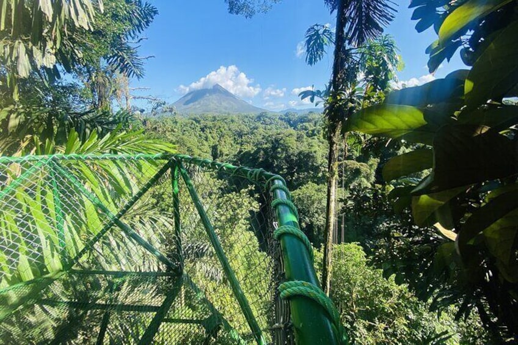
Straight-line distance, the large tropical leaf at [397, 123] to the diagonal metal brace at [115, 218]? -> ~1.90 m
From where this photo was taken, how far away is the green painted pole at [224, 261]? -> ~1.64 m
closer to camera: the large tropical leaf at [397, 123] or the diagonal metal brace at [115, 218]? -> the large tropical leaf
